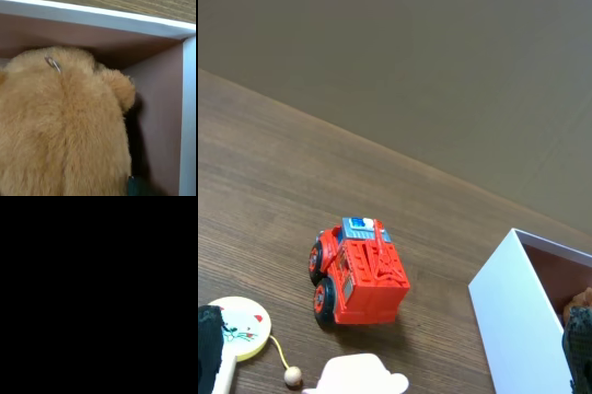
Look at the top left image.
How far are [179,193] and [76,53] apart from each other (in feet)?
0.228

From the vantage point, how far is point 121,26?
3.86 inches

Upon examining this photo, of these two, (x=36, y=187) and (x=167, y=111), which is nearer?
(x=36, y=187)

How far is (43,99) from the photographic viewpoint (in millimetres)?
97

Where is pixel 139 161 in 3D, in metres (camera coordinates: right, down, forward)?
(0.019, 0.030, 0.132)

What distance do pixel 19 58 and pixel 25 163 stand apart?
0.165 feet

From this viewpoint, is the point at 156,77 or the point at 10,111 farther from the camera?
the point at 156,77

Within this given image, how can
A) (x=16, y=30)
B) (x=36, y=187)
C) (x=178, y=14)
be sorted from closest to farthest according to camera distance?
1. (x=36, y=187)
2. (x=16, y=30)
3. (x=178, y=14)

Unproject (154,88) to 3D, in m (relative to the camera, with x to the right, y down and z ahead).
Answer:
(0.025, -0.004, 0.124)

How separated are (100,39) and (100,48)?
1.1cm

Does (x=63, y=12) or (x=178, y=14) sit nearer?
(x=63, y=12)

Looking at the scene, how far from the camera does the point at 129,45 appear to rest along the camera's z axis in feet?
0.381

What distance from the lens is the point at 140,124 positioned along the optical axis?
5.25 inches

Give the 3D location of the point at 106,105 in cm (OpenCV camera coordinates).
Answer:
(0.3, 0.3, 10.3)

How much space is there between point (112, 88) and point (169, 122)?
0.087ft

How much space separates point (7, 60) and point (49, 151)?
9.4 centimetres

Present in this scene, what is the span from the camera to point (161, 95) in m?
0.119

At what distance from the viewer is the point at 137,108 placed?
0.136 metres

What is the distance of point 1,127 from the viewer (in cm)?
9.2

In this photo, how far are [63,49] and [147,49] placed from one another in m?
0.037

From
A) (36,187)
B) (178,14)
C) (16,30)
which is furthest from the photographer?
(178,14)

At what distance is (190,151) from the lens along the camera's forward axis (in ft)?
0.339

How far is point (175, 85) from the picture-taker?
11.0 centimetres
